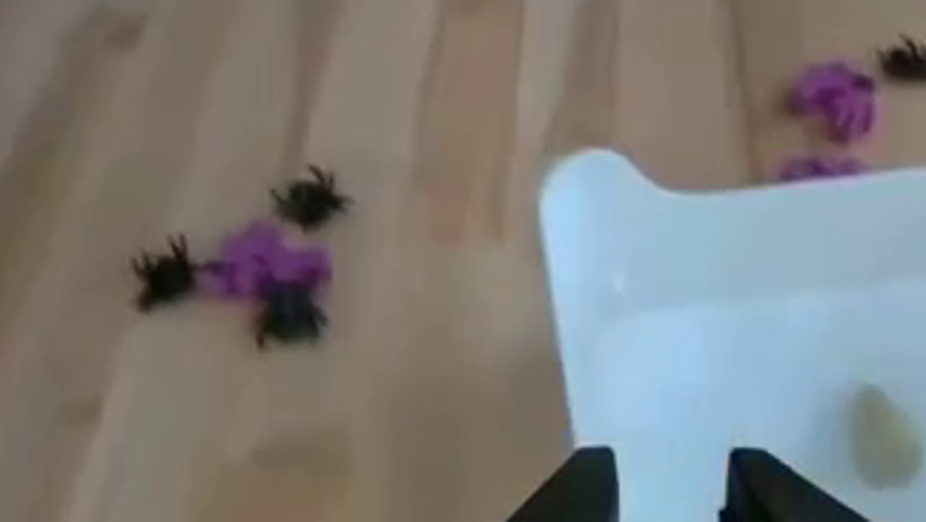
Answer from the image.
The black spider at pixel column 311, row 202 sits 29 cm from the gripper's fingertips.
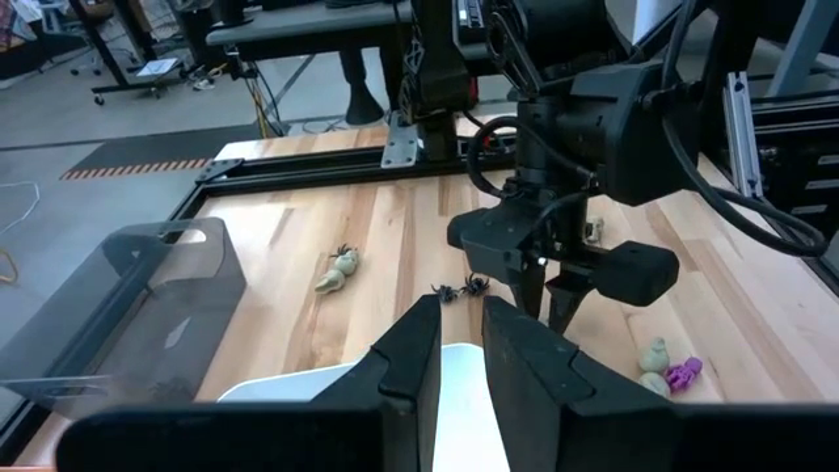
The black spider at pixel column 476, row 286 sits 33 cm from the gripper's fingertips.
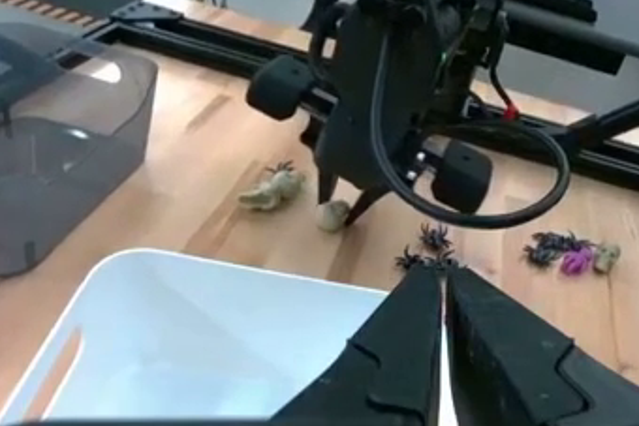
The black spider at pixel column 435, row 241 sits 40 cm from the gripper's fingertips.
